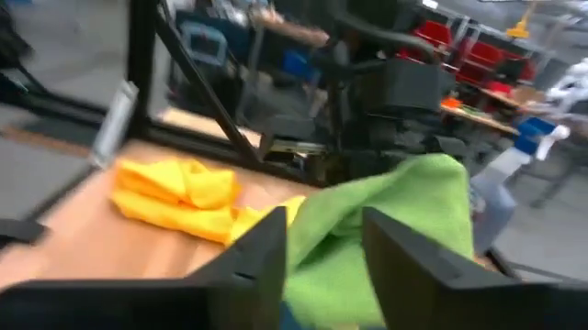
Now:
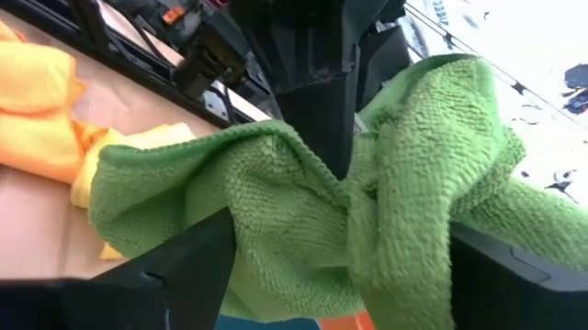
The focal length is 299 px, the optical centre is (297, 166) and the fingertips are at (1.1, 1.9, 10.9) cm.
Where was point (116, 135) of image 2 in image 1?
[252, 211]
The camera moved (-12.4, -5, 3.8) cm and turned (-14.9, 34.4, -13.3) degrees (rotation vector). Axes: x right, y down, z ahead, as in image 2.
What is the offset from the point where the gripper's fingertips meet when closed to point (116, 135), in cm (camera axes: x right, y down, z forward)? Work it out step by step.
Match in image 1: (252, 211)
Lens distortion: small
Corrected for the turn = (252, 211) rotated by (14.9, -34.4, 13.3) degrees = (16, 90)
Shift in x = 16 − 116 = -100 px
Pixels from centre = 16 − 297 = -281 px
Depth = (focal length × move right − pixels from centre × move ahead) ÷ shift = (299 × (-12.4) − (-281) × 3.8) ÷ (-100) = (-3707.6 − (-1067.8)) ÷ (-100) = -2639.8 ÷ (-100) = 26.4 cm
Right of the camera ≈ -16.2 cm
Down from the camera ≈ -2.8 cm
Offset = (right, down, depth) − fingertips = (-16.2, -2.8, 26.4) − (1.1, 1.9, 10.9) = (-17.3, -4.7, 15.5) cm
Would the fingertips close on that exact spot? no
